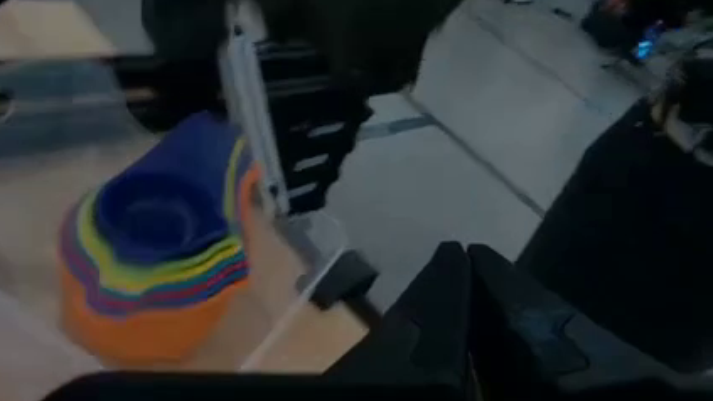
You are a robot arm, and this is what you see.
Camera-wise, the spot at pixel 364,273 or the spot at pixel 107,192, which is closer? Format: JSON
Answer:
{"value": "spot at pixel 107,192"}
I need to know which is nearer the camera, the spot at pixel 69,181 or the spot at pixel 321,203. Format: JSON
Answer:
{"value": "spot at pixel 69,181"}
How much further from the camera does the spot at pixel 310,332 appear to be than the spot at pixel 476,275 (cm)? Format: JSON
Answer:
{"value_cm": 25.5}
Not the pixel distance, the real one: how far is the spot at pixel 69,181 from the spot at pixel 476,275 (cm)? Format: JSON
Answer:
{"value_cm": 33.4}
Range to the spot at pixel 646,133 (cm)? Format: JSON
Answer:
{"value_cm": 69.6}
